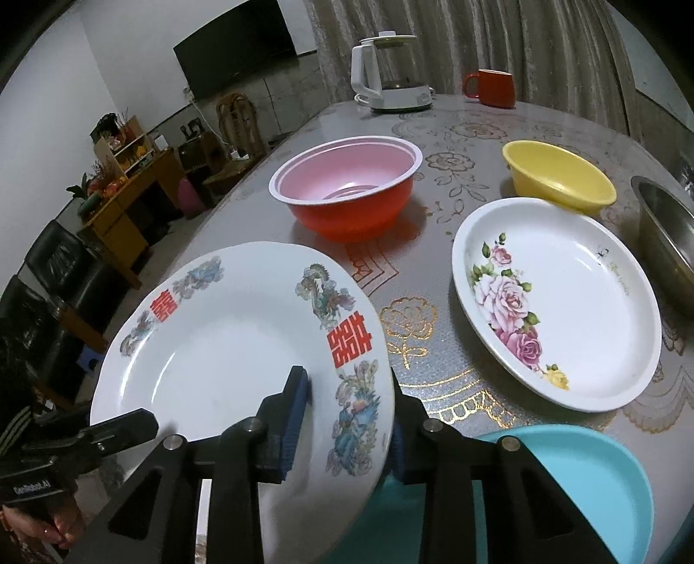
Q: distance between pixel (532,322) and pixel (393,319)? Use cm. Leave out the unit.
8
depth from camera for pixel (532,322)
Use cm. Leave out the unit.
12
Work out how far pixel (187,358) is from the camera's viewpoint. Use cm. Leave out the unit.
16
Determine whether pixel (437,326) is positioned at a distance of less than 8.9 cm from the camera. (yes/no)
No.
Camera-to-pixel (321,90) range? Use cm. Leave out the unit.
141
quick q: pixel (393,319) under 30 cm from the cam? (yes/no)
Yes.
